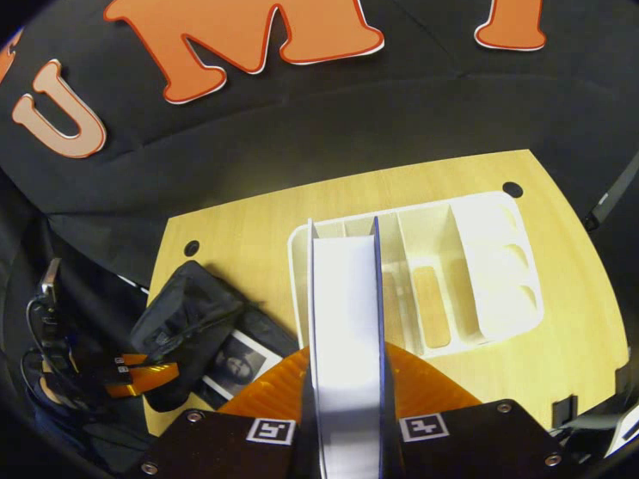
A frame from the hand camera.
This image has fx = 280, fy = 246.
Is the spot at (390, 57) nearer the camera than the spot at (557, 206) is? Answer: Yes.
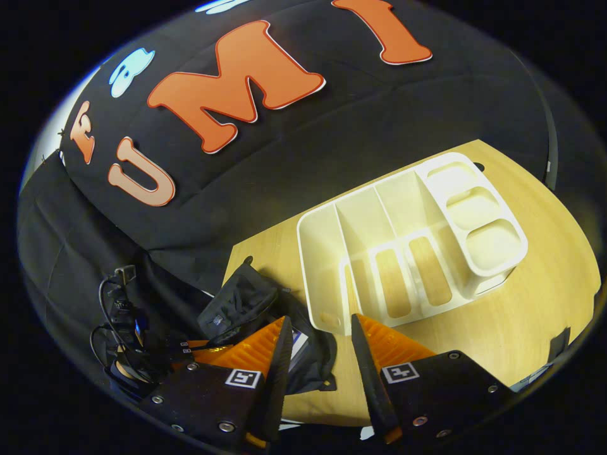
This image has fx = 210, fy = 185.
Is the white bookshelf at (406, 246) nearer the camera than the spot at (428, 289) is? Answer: No.
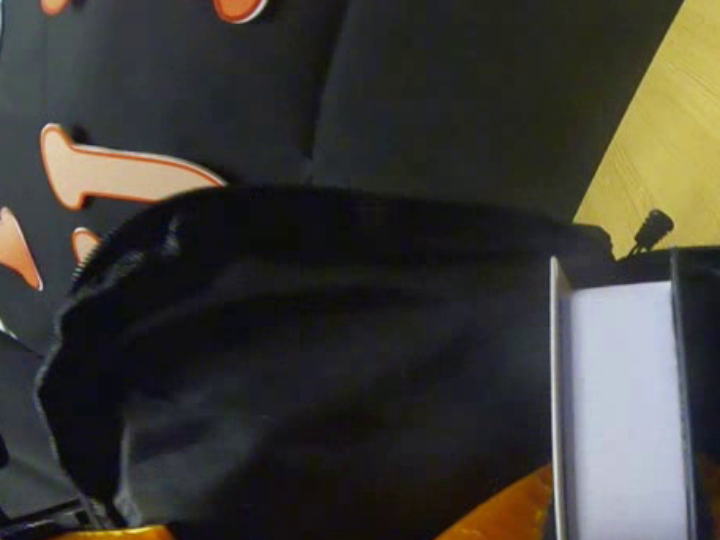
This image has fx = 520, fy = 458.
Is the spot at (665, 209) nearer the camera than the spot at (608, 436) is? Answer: No.
